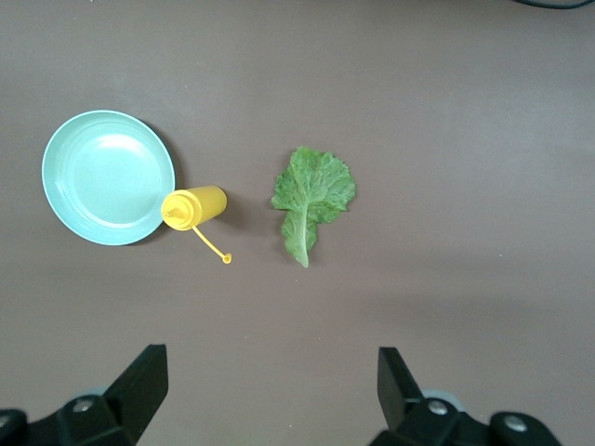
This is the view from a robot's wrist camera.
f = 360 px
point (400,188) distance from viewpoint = 54 centimetres
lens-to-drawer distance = drawer not visible
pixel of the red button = no red button in this image
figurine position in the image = figurine not visible
